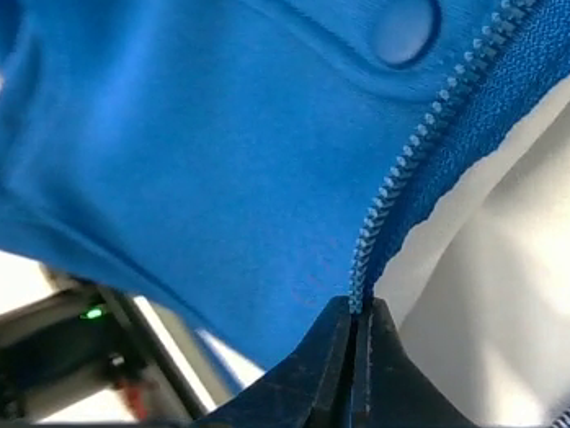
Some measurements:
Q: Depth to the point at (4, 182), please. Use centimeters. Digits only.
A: 26.0
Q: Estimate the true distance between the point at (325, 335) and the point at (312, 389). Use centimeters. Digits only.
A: 2.5
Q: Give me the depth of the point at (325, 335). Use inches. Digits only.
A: 4.5
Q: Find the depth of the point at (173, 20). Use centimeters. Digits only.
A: 18.4
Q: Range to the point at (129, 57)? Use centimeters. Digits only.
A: 20.1
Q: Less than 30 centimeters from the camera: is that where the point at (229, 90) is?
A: Yes
